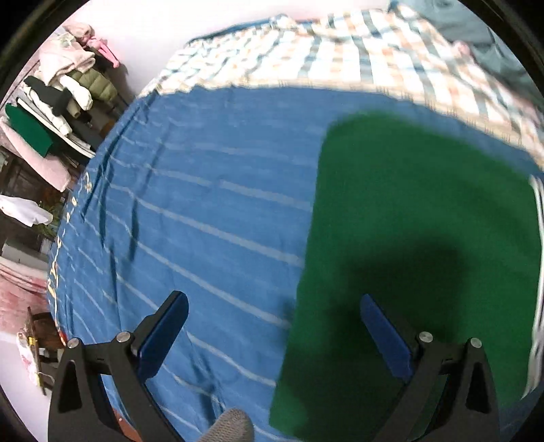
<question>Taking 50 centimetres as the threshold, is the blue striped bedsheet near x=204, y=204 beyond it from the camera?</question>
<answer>Nope.</answer>
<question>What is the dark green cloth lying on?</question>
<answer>The dark green cloth is lying on a blue sheet with pale stripes.</answer>
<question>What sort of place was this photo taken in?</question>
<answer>It looks like a bedroom, with a bed and a pile of clothes beside it.</answer>
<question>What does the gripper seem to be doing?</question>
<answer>Handling or folding a garment</answer>
